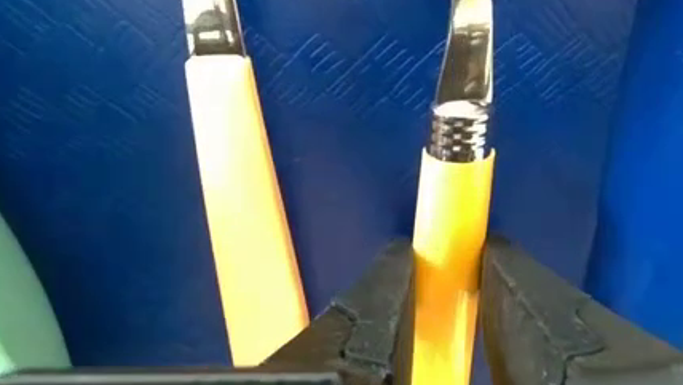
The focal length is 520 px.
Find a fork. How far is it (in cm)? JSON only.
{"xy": [221, 120], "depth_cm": 9.5}
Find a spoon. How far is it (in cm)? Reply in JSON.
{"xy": [465, 24], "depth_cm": 8.9}
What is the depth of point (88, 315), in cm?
12.6
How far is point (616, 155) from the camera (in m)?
0.102
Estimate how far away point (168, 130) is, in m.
0.102
